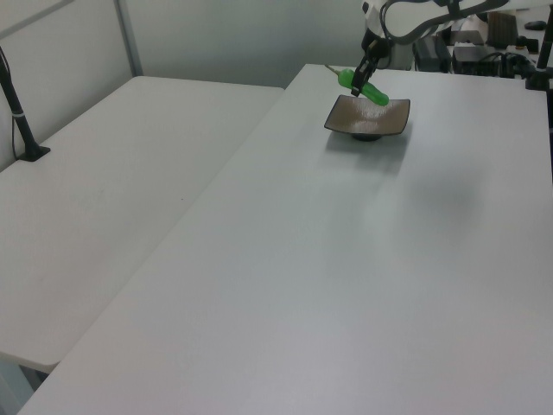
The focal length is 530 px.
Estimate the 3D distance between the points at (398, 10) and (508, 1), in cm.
20.3
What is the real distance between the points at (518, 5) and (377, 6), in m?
0.324
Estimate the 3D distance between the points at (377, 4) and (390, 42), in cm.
9.3
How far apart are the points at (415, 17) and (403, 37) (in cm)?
4.7
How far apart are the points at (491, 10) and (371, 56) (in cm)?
33.3
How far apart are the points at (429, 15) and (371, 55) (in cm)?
24.6
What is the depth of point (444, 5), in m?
0.991
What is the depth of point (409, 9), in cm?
103.3
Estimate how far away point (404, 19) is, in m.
1.043
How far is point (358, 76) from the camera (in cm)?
127.8
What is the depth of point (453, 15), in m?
0.991
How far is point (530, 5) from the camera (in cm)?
94.7
